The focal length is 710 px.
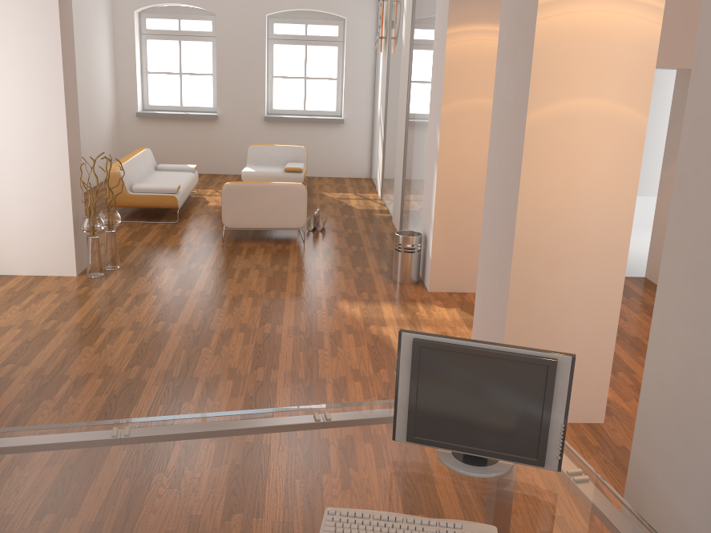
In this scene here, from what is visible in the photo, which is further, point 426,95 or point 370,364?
point 426,95

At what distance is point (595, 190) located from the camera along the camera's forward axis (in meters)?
3.74

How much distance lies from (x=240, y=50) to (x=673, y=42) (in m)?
7.44

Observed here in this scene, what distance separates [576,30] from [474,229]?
2.83 m

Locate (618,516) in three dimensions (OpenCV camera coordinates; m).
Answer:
(0.74, 0.70, 2.03)

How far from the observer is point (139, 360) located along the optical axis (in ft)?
15.4

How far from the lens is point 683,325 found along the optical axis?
6.88ft

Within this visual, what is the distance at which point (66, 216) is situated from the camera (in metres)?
6.19

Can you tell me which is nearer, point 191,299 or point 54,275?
point 191,299

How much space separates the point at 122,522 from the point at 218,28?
10668 mm

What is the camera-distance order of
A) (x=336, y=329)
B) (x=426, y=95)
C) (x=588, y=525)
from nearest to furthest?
(x=588, y=525) → (x=336, y=329) → (x=426, y=95)

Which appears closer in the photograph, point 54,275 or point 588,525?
point 588,525

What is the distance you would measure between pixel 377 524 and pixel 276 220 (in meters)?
5.95

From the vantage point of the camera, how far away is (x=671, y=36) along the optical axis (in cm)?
584

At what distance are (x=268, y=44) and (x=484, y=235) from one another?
28.1 ft

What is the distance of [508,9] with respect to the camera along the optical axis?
13.0 feet

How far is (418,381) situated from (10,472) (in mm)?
1248

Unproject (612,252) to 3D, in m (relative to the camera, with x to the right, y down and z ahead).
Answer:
(1.38, -0.07, 3.84)

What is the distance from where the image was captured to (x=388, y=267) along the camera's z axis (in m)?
7.03

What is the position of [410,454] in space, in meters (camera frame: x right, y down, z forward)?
(0.17, 0.60, 2.30)

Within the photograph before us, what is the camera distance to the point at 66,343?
490 centimetres

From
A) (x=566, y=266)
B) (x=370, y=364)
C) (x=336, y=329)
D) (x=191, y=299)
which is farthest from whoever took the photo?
(x=191, y=299)

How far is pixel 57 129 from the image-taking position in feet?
19.6
